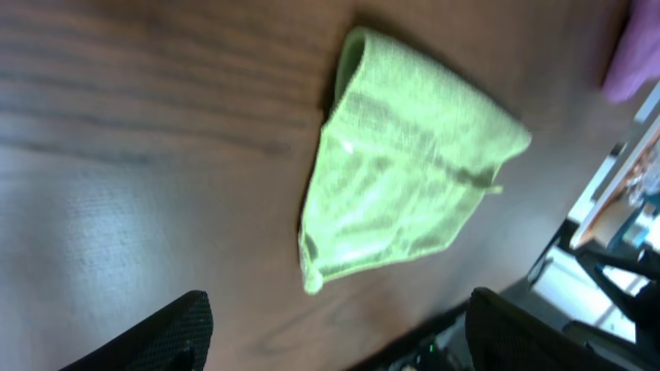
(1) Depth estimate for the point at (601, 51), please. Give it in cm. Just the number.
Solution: 46.0
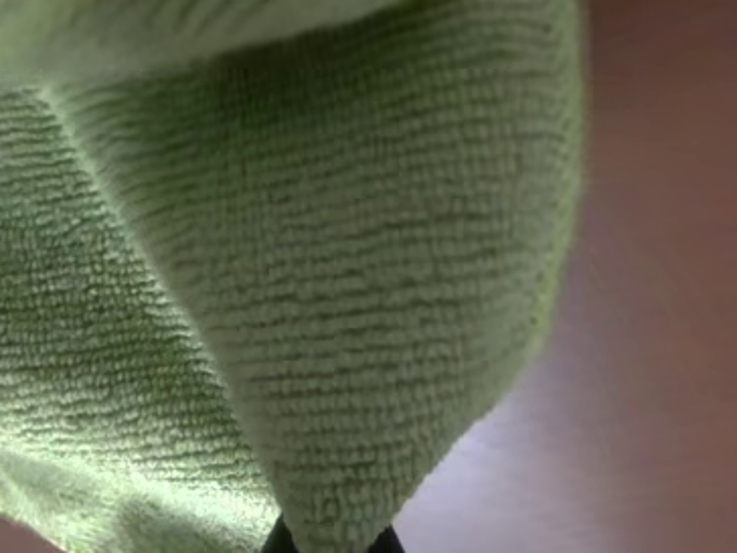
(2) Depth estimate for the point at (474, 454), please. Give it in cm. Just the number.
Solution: 15.9
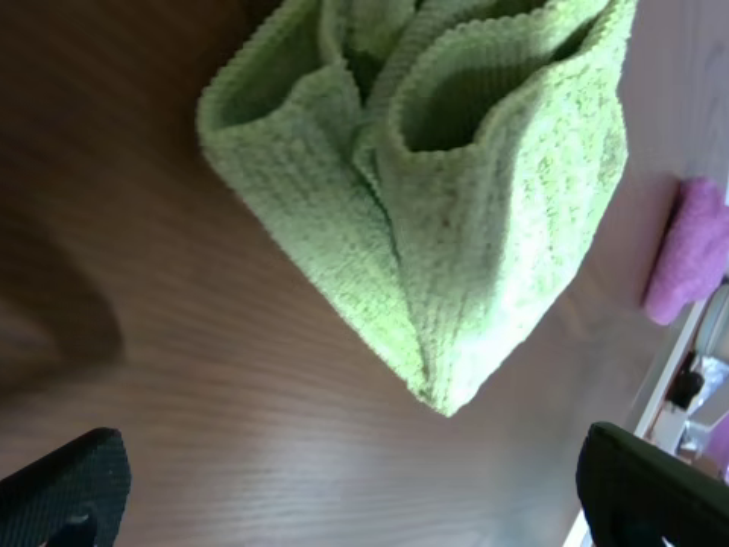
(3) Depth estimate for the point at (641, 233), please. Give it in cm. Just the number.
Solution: 45.4
